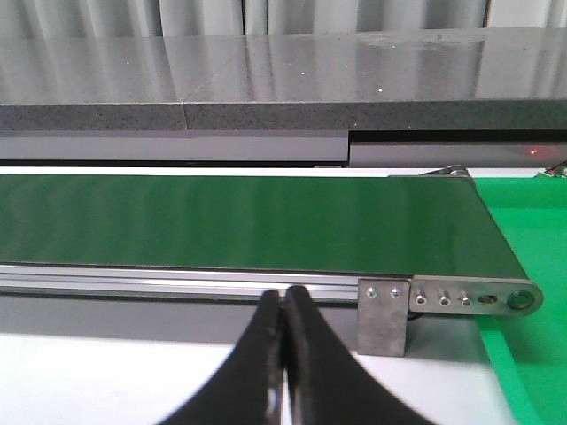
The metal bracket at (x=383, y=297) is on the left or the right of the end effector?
Right, as far as I can tell.
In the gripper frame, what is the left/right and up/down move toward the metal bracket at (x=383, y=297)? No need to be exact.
The gripper should go 0.07 metres to the right and 0.09 metres down.
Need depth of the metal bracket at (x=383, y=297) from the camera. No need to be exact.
Depth: 0.29 metres.
